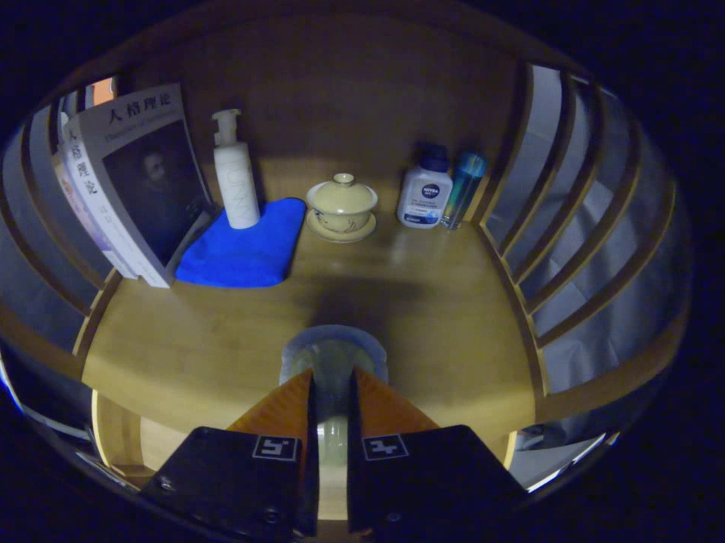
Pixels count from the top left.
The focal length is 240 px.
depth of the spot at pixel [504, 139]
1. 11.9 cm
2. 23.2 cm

2.

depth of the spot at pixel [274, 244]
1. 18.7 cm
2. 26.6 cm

2.

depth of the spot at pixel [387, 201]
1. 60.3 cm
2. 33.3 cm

2.

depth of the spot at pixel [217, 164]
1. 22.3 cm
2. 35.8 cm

1.

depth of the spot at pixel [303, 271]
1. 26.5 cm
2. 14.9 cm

1.

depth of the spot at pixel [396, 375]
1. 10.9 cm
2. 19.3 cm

2.

